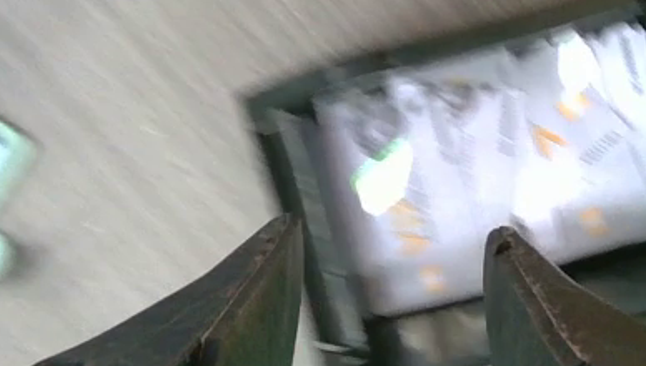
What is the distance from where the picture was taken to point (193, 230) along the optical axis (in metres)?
0.324

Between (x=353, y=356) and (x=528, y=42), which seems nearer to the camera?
(x=528, y=42)

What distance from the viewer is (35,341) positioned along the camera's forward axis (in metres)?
0.335

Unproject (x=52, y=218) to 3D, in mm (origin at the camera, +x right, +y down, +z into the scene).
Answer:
(-116, 15, 328)

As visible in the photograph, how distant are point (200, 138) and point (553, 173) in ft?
0.497

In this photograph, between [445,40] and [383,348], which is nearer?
[445,40]

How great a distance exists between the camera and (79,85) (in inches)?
12.60

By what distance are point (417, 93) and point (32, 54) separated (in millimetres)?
165

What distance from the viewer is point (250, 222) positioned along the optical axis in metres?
0.322

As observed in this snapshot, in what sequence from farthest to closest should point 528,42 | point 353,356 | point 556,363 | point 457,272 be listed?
point 457,272 → point 353,356 → point 528,42 → point 556,363

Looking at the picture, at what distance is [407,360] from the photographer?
274mm

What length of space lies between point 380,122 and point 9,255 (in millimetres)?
172

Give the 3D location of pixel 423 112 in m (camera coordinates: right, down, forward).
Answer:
(0.043, -0.030, 0.299)

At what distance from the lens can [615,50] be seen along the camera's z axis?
0.929 ft

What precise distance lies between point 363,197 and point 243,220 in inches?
2.15

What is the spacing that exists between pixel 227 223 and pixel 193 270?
25 millimetres

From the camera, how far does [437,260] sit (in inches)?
11.91

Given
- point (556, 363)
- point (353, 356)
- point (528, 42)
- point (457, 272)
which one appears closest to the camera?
point (556, 363)

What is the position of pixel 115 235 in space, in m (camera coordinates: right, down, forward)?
(-0.089, 0.022, 0.327)

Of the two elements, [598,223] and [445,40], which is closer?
[445,40]

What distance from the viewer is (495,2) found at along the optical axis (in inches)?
11.88

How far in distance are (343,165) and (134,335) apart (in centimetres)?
22.1

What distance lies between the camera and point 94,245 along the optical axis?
1.076 ft
